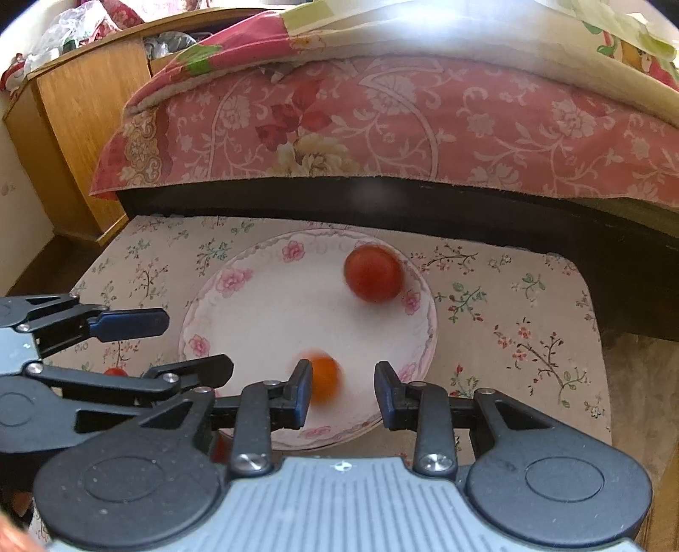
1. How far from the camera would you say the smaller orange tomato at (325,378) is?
The depth is 19.1 cm.
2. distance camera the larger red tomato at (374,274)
Around 21.7 cm.
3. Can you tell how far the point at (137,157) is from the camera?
It's 34.6 cm away.
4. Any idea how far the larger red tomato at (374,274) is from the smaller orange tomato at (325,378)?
They're about 7.8 cm apart.
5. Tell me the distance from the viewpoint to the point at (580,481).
It's about 3.7 cm away.
